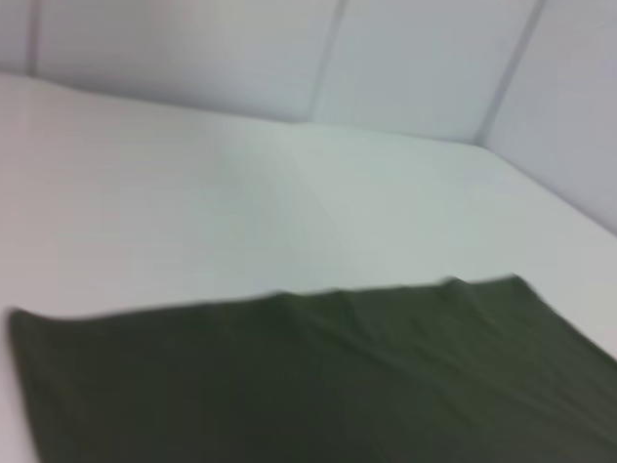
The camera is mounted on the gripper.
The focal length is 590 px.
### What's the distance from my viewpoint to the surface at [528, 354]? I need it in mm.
535mm

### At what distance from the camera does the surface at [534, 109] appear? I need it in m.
1.042m

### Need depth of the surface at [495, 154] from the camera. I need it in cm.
111.0cm

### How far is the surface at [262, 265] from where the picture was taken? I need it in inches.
20.8in

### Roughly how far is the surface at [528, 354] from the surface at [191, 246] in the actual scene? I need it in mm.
313mm

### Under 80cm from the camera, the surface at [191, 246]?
yes

